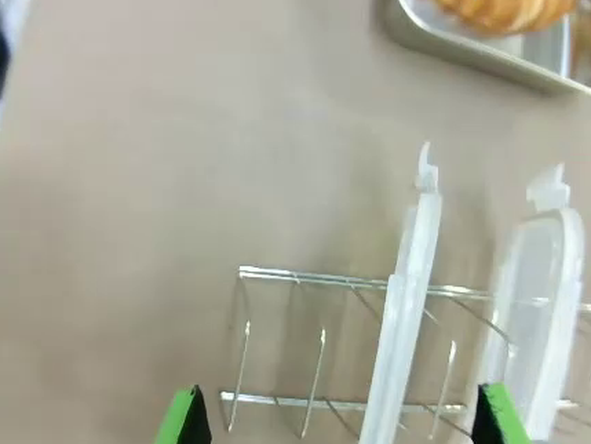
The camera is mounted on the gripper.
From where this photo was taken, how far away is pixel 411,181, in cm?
Approximately 34.2cm.
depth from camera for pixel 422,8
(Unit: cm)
That's 34.0cm.
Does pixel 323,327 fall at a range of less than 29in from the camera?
yes
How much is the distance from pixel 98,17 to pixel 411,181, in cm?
That's roughly 24.7cm.
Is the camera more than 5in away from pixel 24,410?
yes
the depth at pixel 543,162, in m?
Estimated at 0.359m.
